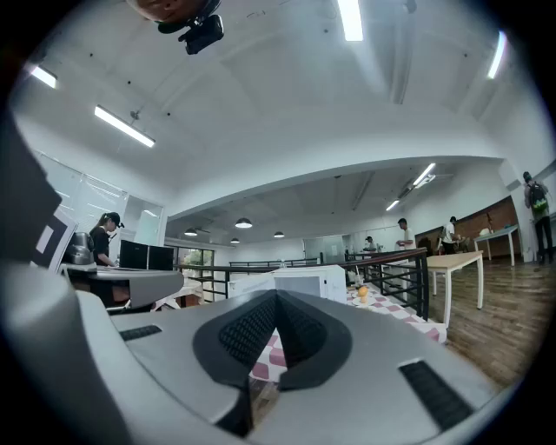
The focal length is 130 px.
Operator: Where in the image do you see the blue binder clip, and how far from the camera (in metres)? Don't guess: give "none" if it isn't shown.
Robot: none
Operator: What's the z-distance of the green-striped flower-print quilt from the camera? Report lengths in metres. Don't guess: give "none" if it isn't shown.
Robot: none
